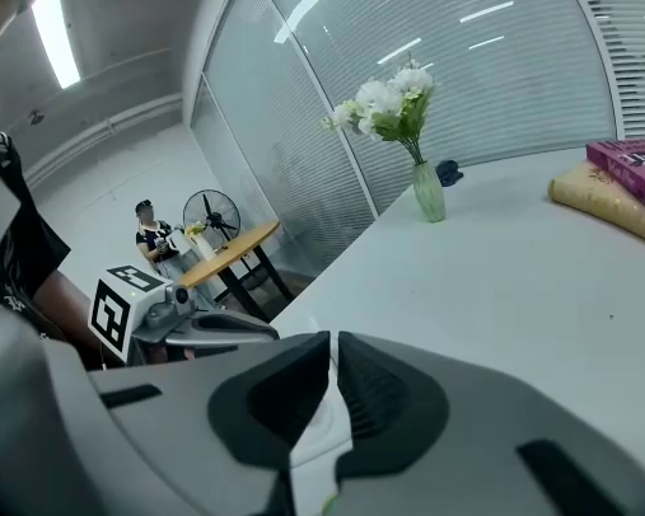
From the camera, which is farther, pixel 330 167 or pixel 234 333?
pixel 330 167

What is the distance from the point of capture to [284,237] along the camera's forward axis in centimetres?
200.7

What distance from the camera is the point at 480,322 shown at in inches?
6.29

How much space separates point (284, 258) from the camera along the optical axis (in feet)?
7.770

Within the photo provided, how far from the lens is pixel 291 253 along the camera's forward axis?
214.5 centimetres

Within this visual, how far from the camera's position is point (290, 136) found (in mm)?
1096

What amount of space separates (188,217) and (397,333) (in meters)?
2.671

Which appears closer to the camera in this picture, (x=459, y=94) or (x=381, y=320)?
(x=381, y=320)

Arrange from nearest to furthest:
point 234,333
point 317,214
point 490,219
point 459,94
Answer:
point 234,333 → point 490,219 → point 459,94 → point 317,214

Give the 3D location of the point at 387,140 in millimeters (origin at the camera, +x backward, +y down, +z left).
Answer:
(-353, -252, -138)

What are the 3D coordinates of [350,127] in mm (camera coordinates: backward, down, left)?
(-308, -243, -50)

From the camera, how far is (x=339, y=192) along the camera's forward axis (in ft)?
3.716

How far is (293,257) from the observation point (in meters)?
2.182

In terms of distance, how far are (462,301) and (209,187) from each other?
2.918m

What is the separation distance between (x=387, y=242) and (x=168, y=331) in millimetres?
392

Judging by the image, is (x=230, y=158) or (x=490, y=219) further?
(x=230, y=158)

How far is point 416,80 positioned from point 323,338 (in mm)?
325

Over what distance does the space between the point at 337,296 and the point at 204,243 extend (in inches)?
57.50

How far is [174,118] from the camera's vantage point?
195.8 centimetres

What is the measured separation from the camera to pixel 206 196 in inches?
84.98

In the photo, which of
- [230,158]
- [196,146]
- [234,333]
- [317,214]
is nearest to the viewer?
[234,333]

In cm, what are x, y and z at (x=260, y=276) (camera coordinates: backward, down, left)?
(-282.1, 28.3, 93.0)

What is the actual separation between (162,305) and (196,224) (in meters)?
1.497
